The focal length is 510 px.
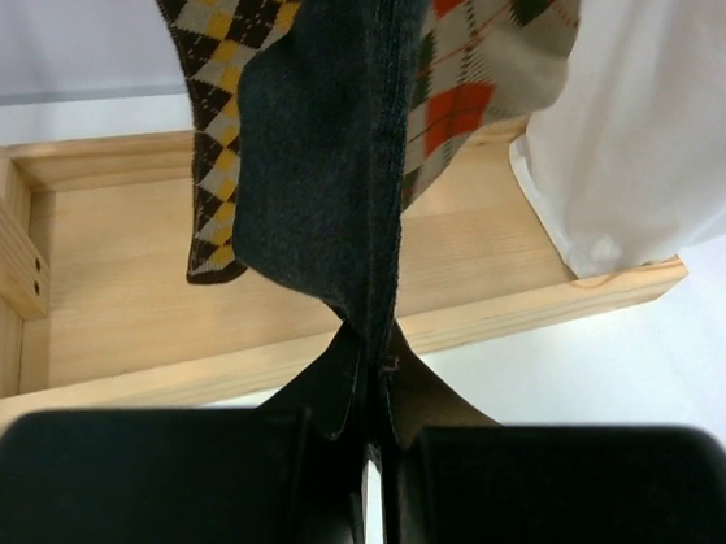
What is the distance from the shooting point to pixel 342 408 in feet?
0.265

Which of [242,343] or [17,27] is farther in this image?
[17,27]

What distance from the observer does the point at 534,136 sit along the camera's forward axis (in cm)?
53.1

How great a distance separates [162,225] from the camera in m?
0.452

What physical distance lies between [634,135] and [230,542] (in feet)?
1.573

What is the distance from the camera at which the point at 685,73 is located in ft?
1.229

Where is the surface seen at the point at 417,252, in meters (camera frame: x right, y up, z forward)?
(0.051, 0.018, 0.478)

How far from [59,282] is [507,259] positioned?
15.53 inches

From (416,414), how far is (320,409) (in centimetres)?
1.5

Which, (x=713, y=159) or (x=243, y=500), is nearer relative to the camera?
(x=243, y=500)

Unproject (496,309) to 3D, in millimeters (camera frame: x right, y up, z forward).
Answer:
(106, -30, 404)

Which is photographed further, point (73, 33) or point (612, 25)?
point (73, 33)

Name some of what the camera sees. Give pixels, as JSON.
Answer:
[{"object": "orange argyle sock", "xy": [478, 62]}, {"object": "brown-yellow argyle sock", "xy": [225, 24]}]

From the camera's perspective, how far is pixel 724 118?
354mm

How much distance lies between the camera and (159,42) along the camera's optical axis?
0.528m

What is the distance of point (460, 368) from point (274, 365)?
0.160m

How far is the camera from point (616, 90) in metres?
0.431

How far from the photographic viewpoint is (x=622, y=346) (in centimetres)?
46.1
